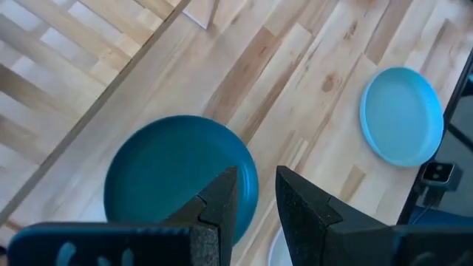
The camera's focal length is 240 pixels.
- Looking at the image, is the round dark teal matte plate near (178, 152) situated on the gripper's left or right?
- Left, as far as I can tell.
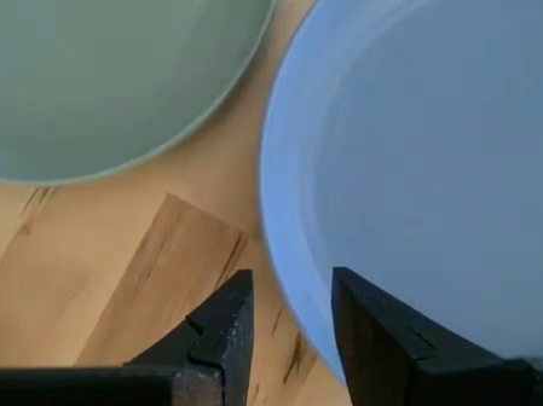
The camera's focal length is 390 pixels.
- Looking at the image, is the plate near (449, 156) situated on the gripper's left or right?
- Right, as far as I can tell.
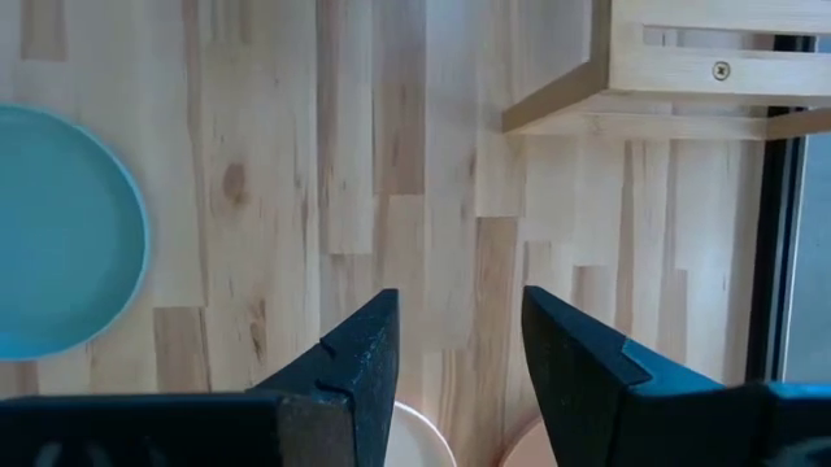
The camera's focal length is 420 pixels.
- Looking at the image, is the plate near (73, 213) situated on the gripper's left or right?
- Left, as far as I can tell.
